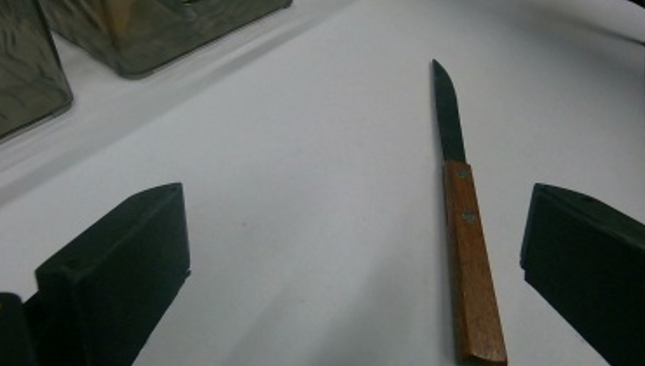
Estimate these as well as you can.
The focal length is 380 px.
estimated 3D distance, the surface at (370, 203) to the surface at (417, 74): 12.3 cm
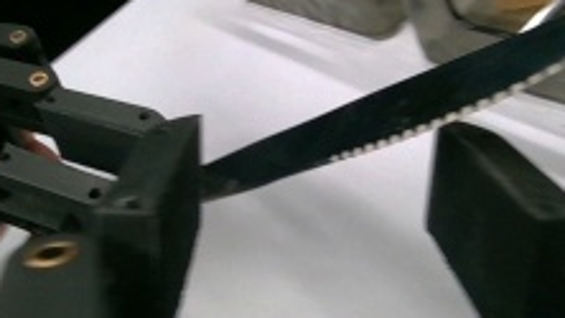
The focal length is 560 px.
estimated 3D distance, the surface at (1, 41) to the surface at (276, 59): 18.5 cm
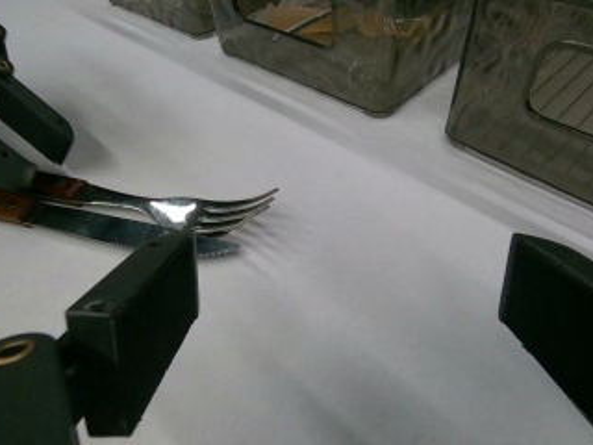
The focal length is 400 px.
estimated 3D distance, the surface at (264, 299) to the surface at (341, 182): 7.1 cm
